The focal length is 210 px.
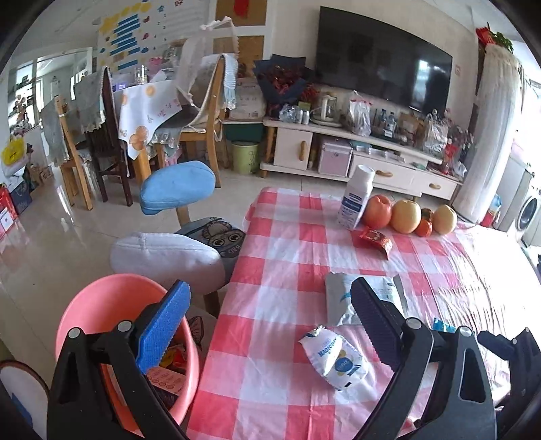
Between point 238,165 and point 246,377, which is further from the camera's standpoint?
point 238,165

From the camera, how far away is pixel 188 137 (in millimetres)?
1177

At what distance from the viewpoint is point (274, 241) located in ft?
1.268

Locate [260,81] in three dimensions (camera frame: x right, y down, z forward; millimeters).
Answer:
(-79, -958, 1169)

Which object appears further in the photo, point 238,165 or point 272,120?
point 238,165

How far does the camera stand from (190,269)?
0.351 metres

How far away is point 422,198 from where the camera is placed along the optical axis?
5.020 feet

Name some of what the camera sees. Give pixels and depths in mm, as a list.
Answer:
- larger silver-white bag (342,298): 270 mm
- TV cabinet (292,149): 1389 mm
- white bottle (357,196): 381 mm
- pink bin (111,304): 221 mm
- apple (378,212): 408 mm
- small white pouch (334,358): 203 mm

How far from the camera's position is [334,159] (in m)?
1.352

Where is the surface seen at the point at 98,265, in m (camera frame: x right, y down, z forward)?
(-0.909, 0.217, 0.796)

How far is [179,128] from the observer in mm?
1115

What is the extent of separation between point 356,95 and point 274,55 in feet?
2.287

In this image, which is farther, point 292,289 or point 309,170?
point 309,170

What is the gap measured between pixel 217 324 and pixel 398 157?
5.385 ft

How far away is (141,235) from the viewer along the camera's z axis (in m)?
0.330

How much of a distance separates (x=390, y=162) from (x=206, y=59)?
1.495m

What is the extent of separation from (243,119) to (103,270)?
1341mm

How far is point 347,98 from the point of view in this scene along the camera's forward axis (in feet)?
3.893
